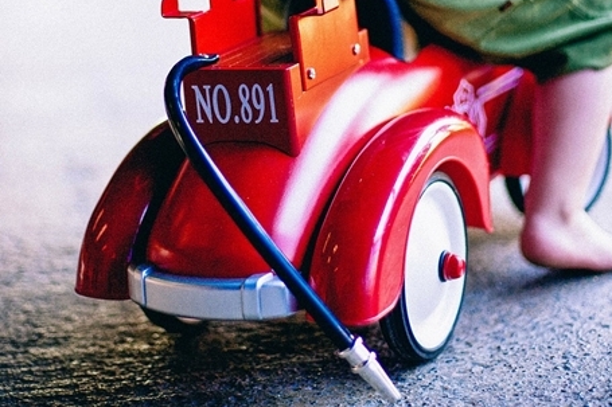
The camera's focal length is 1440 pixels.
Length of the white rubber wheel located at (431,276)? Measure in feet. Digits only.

0.6

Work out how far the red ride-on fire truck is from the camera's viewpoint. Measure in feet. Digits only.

4.1

